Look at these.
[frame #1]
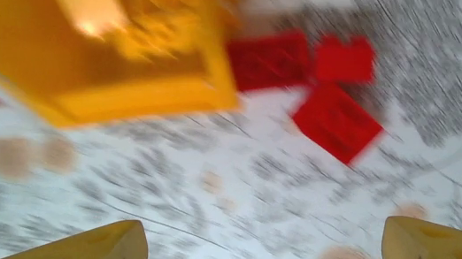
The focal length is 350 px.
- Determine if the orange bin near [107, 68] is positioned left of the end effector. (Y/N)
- Y.
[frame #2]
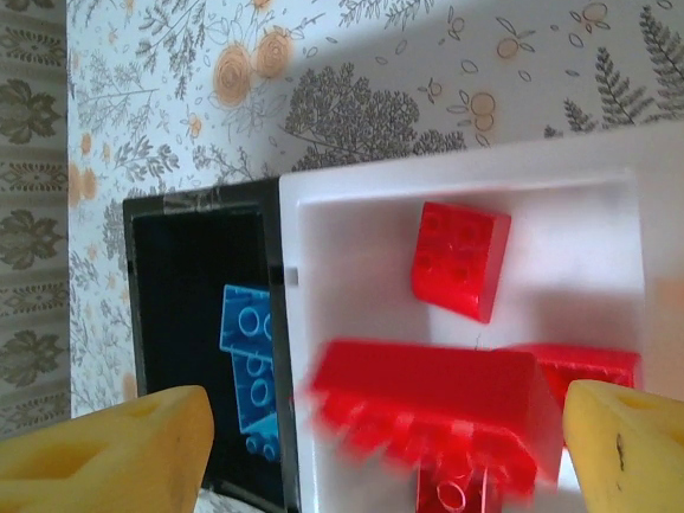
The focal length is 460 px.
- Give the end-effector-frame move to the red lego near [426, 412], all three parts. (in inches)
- Looks like 0.4 in right, 0.5 in down and 0.4 in forward.
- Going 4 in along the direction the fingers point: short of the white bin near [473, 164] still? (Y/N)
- N.
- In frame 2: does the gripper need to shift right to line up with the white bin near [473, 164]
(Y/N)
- Y.
